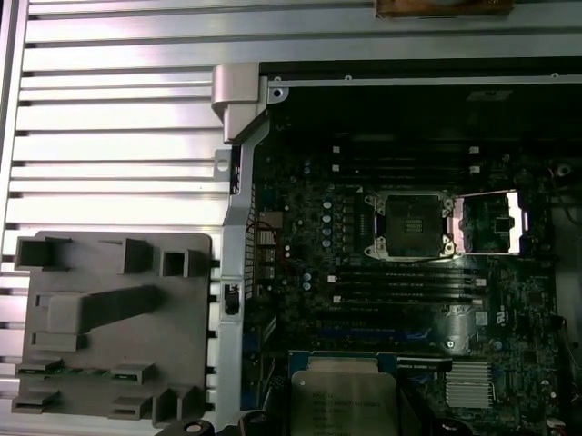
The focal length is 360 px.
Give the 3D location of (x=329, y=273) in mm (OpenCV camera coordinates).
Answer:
(41, 52, 372)

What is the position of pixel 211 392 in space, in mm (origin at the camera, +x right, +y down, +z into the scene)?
(-87, 187, 394)

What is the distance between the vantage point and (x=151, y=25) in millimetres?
445

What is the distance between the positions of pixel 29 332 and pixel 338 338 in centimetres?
35.4

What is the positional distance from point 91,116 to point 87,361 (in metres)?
0.293

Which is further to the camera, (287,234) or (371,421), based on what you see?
(287,234)

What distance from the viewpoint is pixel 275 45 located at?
0.428 m

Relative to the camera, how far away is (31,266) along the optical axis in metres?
0.393

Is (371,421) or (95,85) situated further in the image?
(95,85)

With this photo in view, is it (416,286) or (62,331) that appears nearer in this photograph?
(62,331)

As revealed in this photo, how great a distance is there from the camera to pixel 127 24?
449 millimetres

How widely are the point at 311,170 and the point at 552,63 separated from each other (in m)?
0.219

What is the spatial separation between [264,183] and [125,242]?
0.522 feet

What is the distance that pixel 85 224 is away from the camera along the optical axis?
1.416ft

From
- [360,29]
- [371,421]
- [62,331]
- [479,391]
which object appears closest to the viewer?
[371,421]

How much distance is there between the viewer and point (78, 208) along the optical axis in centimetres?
43.5

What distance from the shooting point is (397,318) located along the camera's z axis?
0.364m

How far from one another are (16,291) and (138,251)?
0.176 metres

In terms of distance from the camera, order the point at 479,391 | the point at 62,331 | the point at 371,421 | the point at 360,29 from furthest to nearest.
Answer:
the point at 360,29 > the point at 479,391 > the point at 62,331 > the point at 371,421

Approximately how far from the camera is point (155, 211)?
0.425 m

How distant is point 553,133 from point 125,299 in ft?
1.453

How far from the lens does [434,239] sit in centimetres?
36.7

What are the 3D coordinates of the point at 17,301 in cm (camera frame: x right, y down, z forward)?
(-32.9, 9.4, 42.9)
